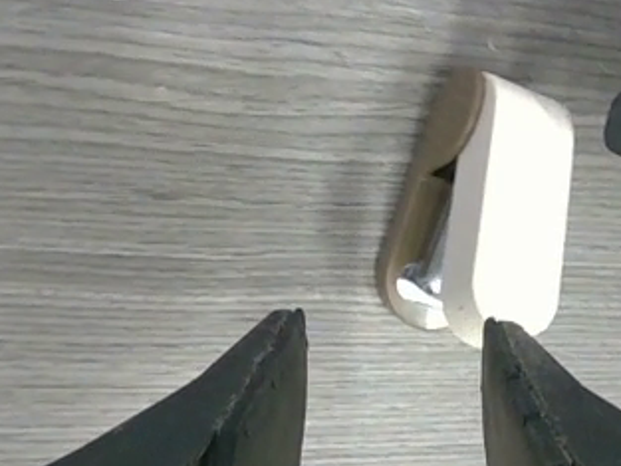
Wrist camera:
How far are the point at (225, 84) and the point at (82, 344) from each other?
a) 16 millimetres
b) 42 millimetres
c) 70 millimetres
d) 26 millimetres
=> c
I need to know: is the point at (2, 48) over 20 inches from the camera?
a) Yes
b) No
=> b
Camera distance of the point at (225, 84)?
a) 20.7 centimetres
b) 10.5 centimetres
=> a
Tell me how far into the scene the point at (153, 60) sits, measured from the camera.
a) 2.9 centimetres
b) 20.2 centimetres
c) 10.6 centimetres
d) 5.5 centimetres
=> b
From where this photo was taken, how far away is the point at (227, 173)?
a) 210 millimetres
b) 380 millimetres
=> a
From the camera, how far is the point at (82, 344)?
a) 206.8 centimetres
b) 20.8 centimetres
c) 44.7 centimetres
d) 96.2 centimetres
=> b
